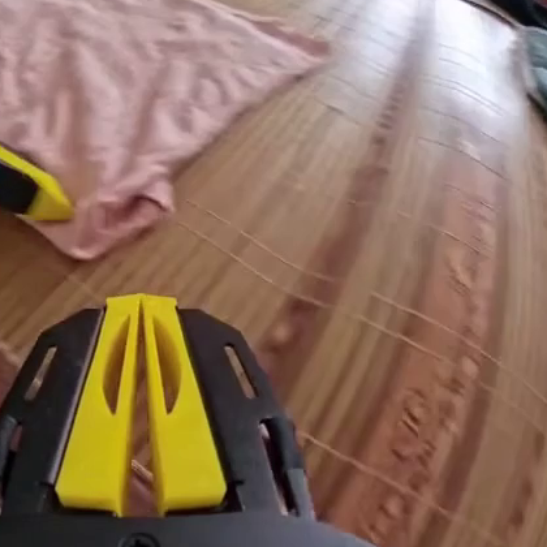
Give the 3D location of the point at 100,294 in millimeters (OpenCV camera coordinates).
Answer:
(-109, 15, 217)

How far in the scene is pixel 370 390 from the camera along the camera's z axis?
0.214m

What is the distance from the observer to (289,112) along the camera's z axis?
35.2 cm

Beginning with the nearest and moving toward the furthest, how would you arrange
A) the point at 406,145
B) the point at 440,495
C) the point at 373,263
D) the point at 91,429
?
1. the point at 91,429
2. the point at 440,495
3. the point at 373,263
4. the point at 406,145

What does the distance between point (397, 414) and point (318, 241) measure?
13.2 cm

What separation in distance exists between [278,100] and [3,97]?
0.925 feet

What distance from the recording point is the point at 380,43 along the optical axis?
0.495 meters

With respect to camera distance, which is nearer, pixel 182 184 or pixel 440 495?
pixel 440 495

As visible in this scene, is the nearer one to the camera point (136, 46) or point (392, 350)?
point (392, 350)

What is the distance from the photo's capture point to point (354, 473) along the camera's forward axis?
187mm

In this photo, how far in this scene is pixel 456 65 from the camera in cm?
48.7

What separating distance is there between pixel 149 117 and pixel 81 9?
27.5 centimetres

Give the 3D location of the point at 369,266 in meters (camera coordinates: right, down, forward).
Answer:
(0.069, -0.005, 0.266)

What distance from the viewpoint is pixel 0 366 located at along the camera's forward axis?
177 mm

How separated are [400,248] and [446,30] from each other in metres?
0.564

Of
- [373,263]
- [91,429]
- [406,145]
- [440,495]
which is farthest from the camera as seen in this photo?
[406,145]

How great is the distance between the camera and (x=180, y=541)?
0.046 m

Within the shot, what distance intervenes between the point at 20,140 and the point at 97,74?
11.2 cm

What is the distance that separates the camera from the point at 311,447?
0.633 ft

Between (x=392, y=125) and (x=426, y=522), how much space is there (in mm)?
347

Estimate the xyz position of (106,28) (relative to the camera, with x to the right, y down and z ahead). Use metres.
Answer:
(-0.183, -0.304, 0.358)

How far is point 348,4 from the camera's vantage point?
555 millimetres

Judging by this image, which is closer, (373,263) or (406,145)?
(373,263)
